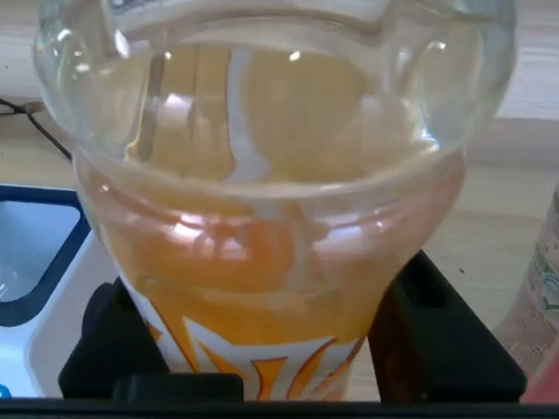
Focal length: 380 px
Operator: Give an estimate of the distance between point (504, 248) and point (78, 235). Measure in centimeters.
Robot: 29.3
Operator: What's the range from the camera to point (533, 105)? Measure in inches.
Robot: 18.9
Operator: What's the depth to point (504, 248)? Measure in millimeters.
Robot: 300
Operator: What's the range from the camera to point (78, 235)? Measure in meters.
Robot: 0.185
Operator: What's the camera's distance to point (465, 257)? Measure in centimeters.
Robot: 28.8
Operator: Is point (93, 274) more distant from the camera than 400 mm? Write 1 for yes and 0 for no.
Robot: 0
